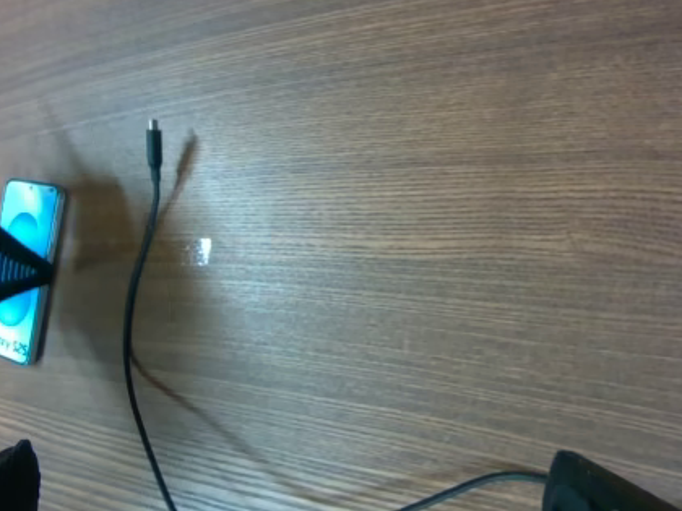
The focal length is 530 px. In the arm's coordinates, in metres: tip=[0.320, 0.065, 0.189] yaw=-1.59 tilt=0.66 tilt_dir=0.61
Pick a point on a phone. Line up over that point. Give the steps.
Phone: pixel (31, 200)
Going straight down, the gripper lands at: (451, 380)
Error right in the image ≈ -0.322 m
Error up in the image ≈ 0.128 m
Image right, in the arm's axes = (cos(yaw), sin(yaw)) = (cos(-1.59), sin(-1.59)) = (-0.019, -1.000)
Image up, in the arm's axes = (-sin(yaw), cos(yaw)) = (1.000, -0.019)
Move = error right · image right + error up · image up = -0.322 · (-0.019, -1.000) + 0.128 · (1.000, -0.019) = (0.134, 0.320) m
Goal = tip + move = (0.320, 0.065) + (0.134, 0.320) = (0.454, 0.385) m
Distance to move = √(0.134² + 0.320²) = 0.347 m
Already lined up (within 0.02 m)? 0.347 ≥ 0.02, so no
